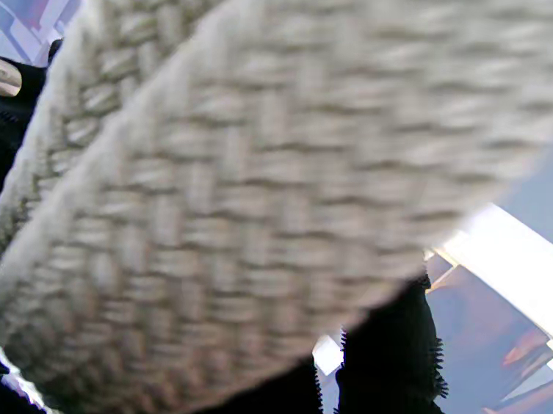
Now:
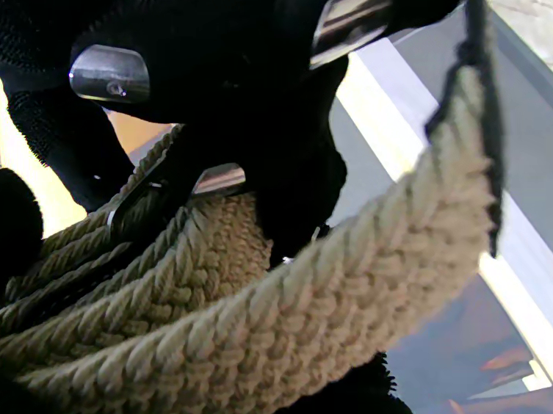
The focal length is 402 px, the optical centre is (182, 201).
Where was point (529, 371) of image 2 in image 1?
[551, 354]
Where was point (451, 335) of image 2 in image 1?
[460, 337]
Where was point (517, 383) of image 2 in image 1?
[544, 370]
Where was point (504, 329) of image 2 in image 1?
[510, 315]
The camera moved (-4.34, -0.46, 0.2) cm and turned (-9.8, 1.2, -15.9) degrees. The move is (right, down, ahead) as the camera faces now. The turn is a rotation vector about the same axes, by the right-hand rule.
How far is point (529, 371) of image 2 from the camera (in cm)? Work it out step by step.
Match in image 1: (551, 354)
Lens distortion: too large to triangulate
Depth by eye ~ 30.7 cm
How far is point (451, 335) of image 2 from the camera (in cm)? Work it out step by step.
Match in image 1: (460, 337)
Lens distortion: small
Corrected for the turn = (460, 337) rotated by (9.8, -1.2, 15.9) degrees = (398, 327)
Disparity in x = 398 - 451 = -53 px
Pixels from centre = 398 - 182 = 216 px
Depth = (focal length * move right - pixels from centre * move ahead) / disparity = (402 * (-4.34) - 216 * 0.2) / (-53) = (-1744.68 - 43.2) / (-53) = -1787.88 / (-53) = 33.7 cm
